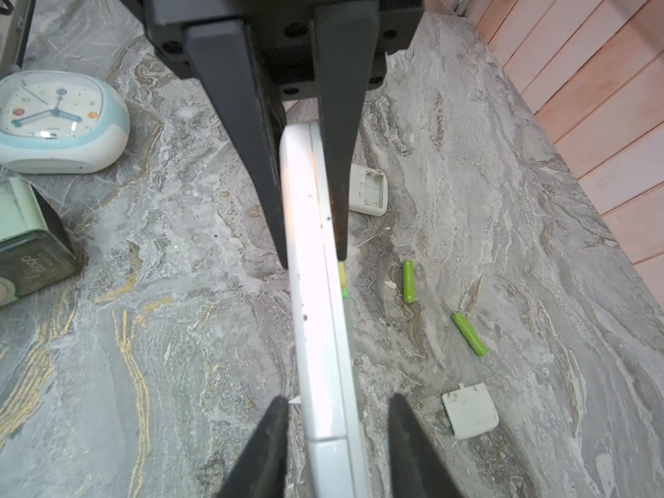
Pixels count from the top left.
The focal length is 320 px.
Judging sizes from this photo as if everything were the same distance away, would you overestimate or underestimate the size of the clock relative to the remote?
Underestimate
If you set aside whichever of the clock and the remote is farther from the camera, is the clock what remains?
No
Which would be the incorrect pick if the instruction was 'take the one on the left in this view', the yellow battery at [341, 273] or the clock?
The yellow battery
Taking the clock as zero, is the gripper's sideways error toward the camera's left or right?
Right
